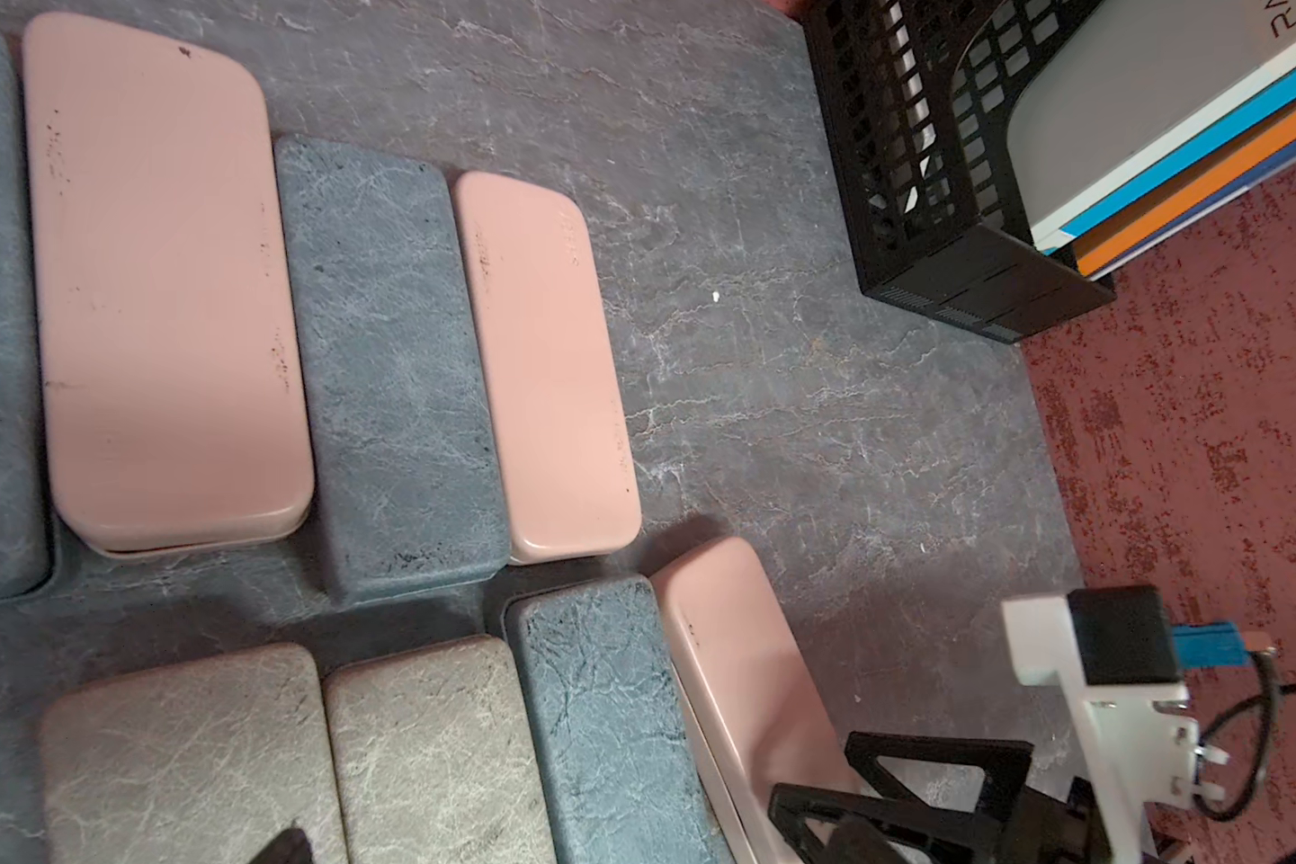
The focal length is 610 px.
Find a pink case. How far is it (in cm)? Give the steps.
Pixel: (169, 347)
Edge pixels: (129, 28), (190, 550)
Apparent span = √((190 − 129)² + (550 − 28)²) = 526 px
Real span ≈ 16.6 cm
Distance = focal length × real span / apparent span = 610 × 16.6 / 526 = 19.3 cm
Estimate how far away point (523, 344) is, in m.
0.257
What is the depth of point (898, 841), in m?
0.215
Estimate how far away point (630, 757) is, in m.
0.236
